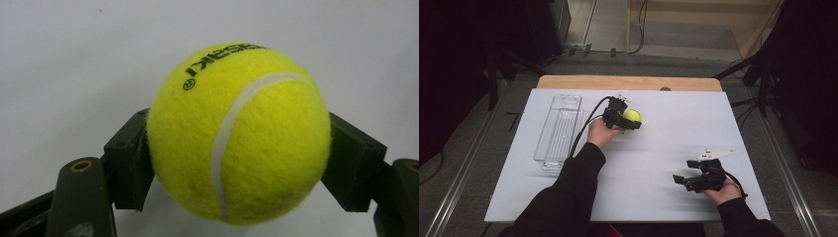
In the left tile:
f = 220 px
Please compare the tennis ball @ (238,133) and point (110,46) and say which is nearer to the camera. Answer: The tennis ball @ (238,133)
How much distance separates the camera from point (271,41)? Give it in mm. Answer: Roughly 192 millimeters
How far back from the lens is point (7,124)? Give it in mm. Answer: Roughly 123 millimeters
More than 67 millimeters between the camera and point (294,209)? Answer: Yes
